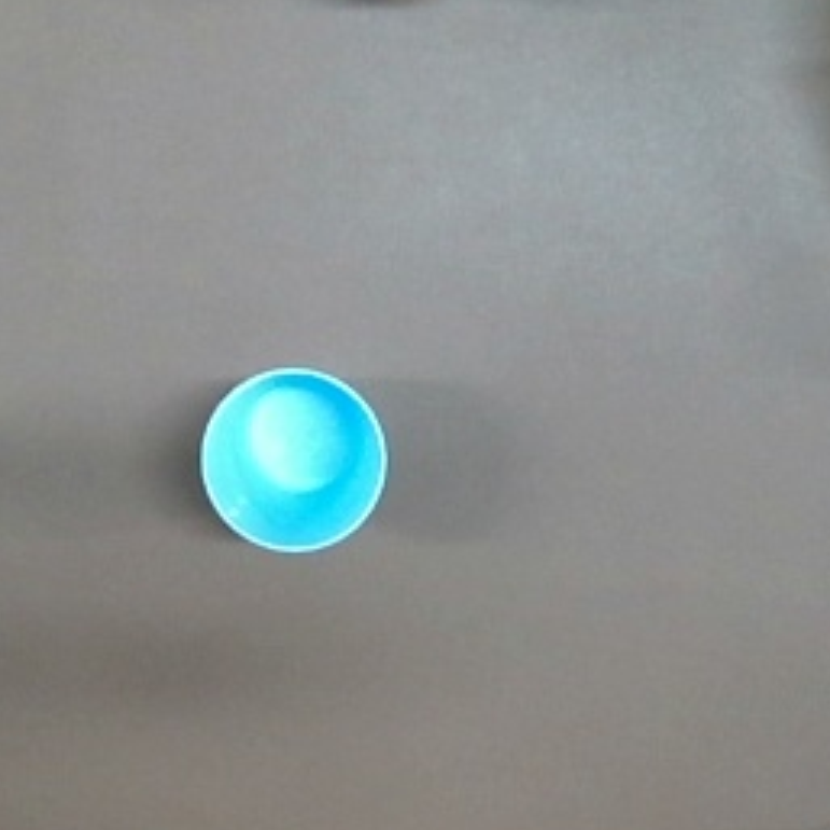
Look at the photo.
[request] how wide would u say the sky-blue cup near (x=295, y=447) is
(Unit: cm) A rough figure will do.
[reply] 8
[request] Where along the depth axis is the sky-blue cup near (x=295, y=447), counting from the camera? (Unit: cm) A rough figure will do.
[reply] 59
